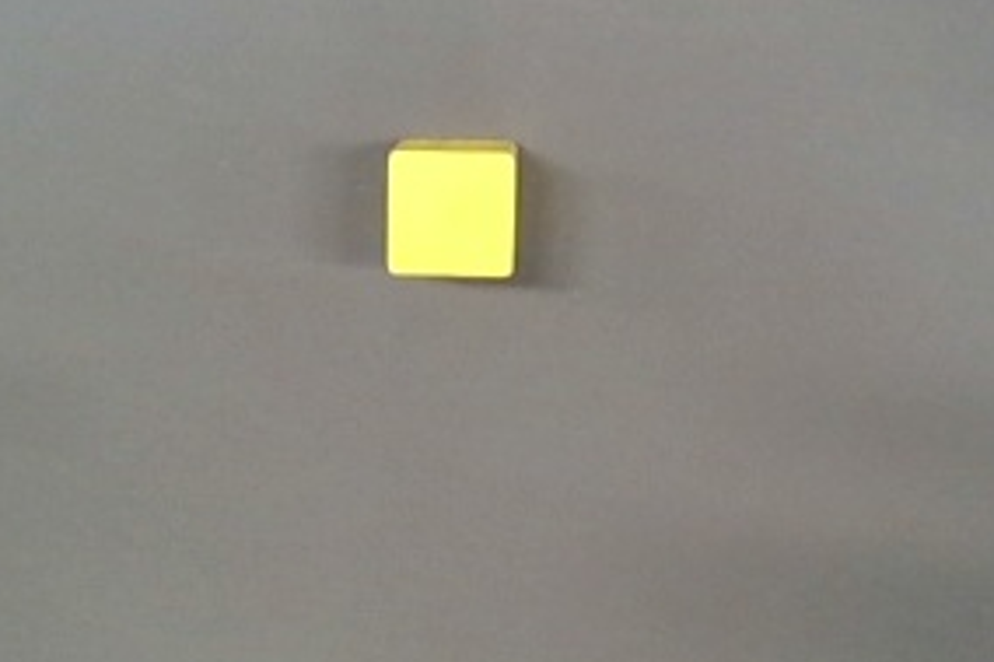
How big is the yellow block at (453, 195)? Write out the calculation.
True size ≈ 5.2 cm
Edges: (453, 141), (453, 274)
Apparent size = 274 - 141 = 133 px
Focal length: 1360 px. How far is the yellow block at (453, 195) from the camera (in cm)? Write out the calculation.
Depth = focal length · true size / apparent size = 1360 · 5.2 / 133 = 53.2 cm
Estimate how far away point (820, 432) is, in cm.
59.8
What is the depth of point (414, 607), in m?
0.621
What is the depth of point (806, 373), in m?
0.593
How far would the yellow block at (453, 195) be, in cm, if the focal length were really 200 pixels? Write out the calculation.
Depth = focal length · true size / apparent size = 200 · 5.2 / 133 = 7.8 cm
